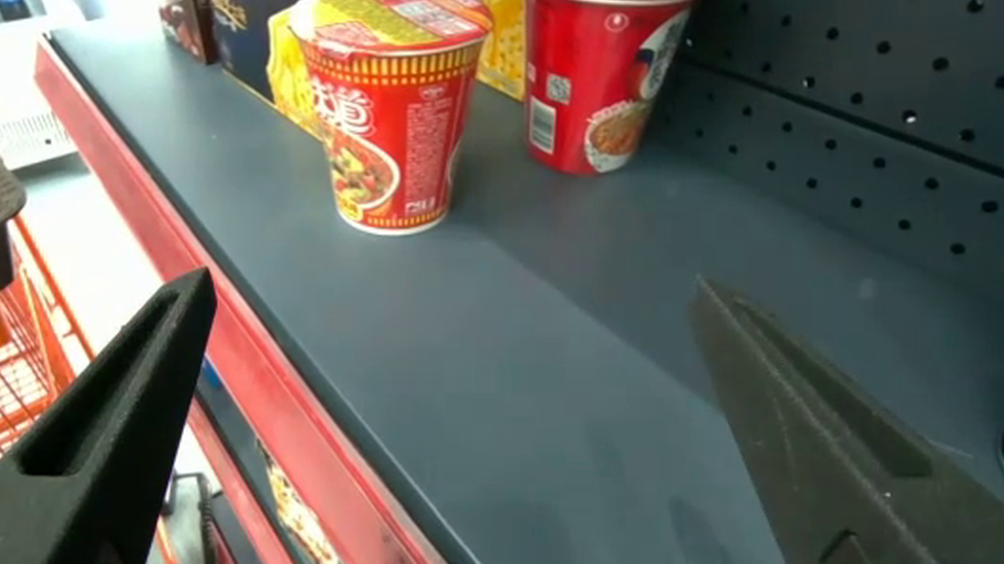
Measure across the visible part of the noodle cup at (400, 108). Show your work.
True size ≈ 8.2 cm
Edge pixels: (312, 88), (465, 124)
Apparent size = √((465 - 312)² + (124 - 88)²) = 157 px
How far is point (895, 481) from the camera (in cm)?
7.4
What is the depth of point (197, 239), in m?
0.383
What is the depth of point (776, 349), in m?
0.099
